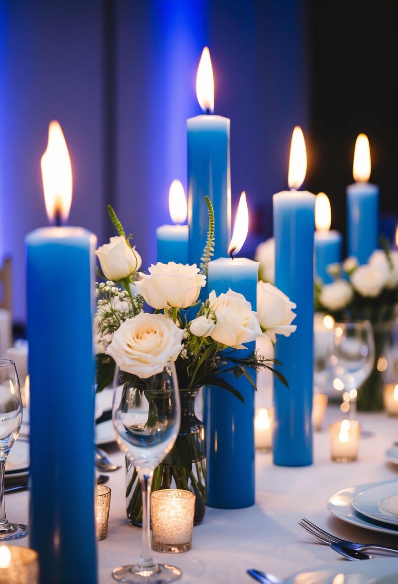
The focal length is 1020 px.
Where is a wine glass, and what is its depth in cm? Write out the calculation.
Position in the image: (352, 358)
Endpoints: (349, 416), (355, 321)
Span in pixels = √((355 − 349)² + (416 − 321)²) = 95 px
Physical span ≈ 15.1 cm
Depth = focal length × physical span / span in pixels = 1020 × 15.1 / 95 = 162.1 cm
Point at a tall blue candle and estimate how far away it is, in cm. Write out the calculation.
Position in the image: (298, 294)
Endpoints: (294, 464), (296, 127)
Span in pixels = √((296 − 294)² + (464 − 127)²) = 337 px
Physical span ≈ 46.2 cm
Depth = focal length × physical span / span in pixels = 1020 × 46.2 / 337 = 139.8 cm
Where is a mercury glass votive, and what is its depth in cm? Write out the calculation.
Position in the image: (172, 519)
Endpoints: (171, 552), (173, 489)
Span in pixels = √((173 − 171)² + (552 − 489)²) = 63 px
Physical span ≈ 6.6 cm
Depth = focal length × physical span / span in pixels = 1020 × 6.6 / 63 = 106.9 cm
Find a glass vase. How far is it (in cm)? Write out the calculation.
Position in the image: (176, 465)
Endpoints: (140, 526), (198, 389)
Span in pixels = √((198 − 140)² + (526 − 389)²) = 149 px
Physical span ≈ 16.5 cm
Depth = focal length × physical span / span in pixels = 1020 × 16.5 / 149 = 113.0 cm
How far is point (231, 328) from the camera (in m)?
1.092
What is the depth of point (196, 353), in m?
1.128
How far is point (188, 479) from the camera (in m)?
1.130
